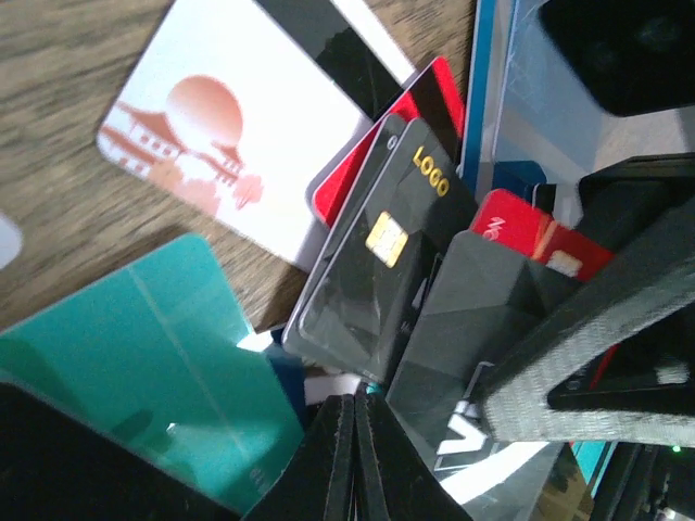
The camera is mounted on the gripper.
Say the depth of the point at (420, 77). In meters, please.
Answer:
0.10 meters
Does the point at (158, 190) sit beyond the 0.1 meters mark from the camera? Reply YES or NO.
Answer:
NO
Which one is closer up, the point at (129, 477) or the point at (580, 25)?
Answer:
the point at (129, 477)
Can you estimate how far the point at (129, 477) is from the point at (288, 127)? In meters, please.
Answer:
0.06 meters
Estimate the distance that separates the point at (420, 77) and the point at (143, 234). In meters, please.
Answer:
0.07 meters
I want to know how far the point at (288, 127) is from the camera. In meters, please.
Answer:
0.08 meters
